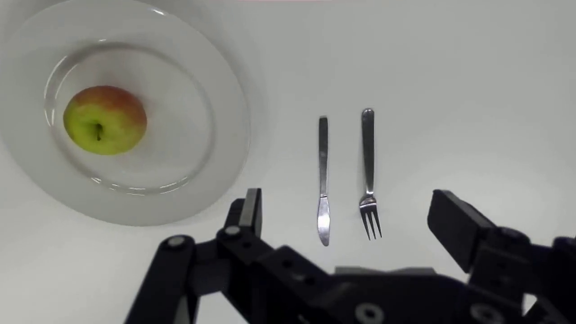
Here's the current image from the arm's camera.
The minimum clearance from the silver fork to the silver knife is 5 cm.
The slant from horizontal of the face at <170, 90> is 1°.
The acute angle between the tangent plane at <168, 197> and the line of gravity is 67°.
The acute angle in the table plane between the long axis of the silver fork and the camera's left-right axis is 81°.
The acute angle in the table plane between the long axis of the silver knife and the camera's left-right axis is 87°.
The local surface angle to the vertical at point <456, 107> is 90°.
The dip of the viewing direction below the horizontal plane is 63°.
